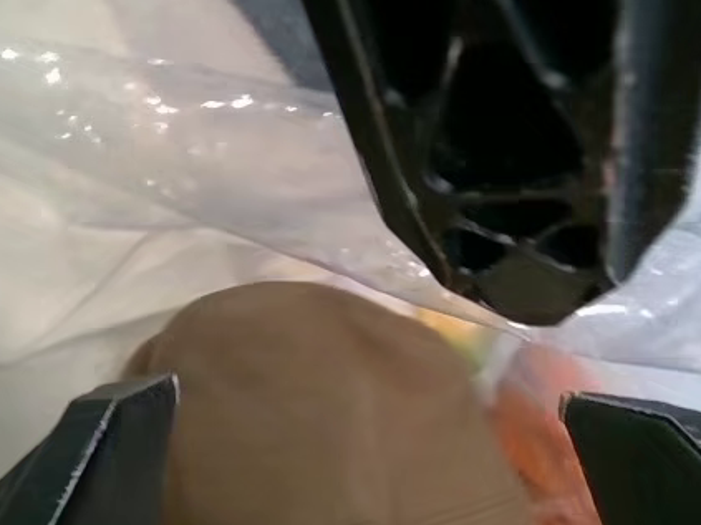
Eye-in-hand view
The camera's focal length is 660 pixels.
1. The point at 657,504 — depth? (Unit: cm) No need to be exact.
roughly 8 cm
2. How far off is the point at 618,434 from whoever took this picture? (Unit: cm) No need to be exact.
roughly 9 cm
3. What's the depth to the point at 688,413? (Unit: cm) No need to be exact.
roughly 8 cm
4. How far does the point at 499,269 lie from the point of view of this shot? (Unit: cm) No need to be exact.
roughly 8 cm
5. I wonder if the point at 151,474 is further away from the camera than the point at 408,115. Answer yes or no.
yes
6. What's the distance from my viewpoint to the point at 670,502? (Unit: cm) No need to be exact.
roughly 8 cm
